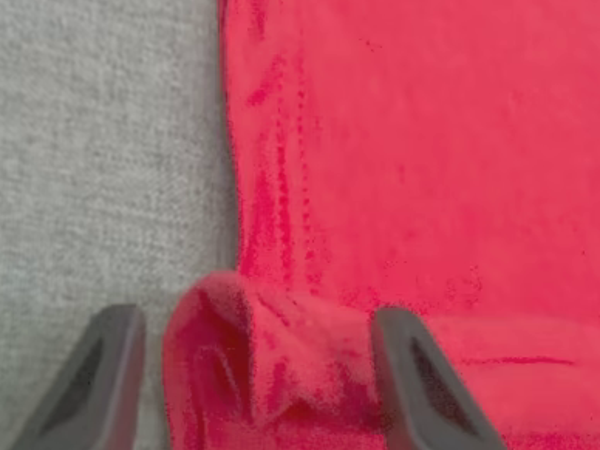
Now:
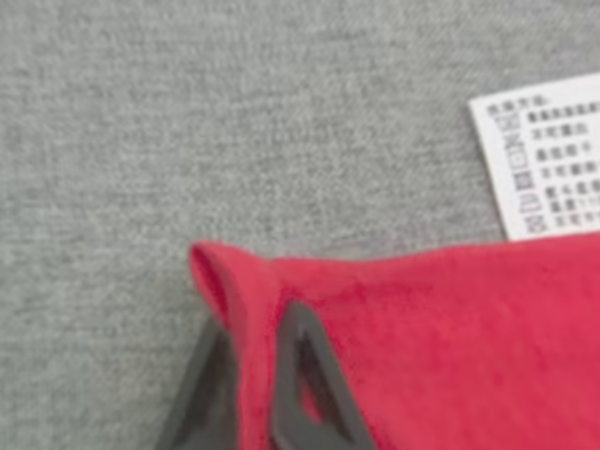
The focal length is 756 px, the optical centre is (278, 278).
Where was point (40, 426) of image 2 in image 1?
[99, 8]
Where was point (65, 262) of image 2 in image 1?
out of view
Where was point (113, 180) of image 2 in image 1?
out of view
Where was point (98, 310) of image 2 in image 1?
out of view
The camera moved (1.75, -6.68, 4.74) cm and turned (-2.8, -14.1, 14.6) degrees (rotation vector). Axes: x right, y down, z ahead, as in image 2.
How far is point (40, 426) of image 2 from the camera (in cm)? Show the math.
In image 1: (99, 8)
Lens distortion: small
Without the rotation = (99, 8) rotated by (2.8, 14.1, -14.6) degrees = (220, 7)
Parallax in y = 7 - 426 = -419 px
Pixels from centre = 7 - 278 = -271 px
Depth = (focal length · move down - pixels from centre · move ahead) / parallax = (756 · (-6.68) - (-271) · 4.74) / (-419) = (-5050.08 - (-1284.54)) / (-419) = -3765.54 / (-419) = 9.0 cm
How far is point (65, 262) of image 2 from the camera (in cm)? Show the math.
In image 1: out of view, so can't triangulate
Depth by eye ≈ 9.7 cm
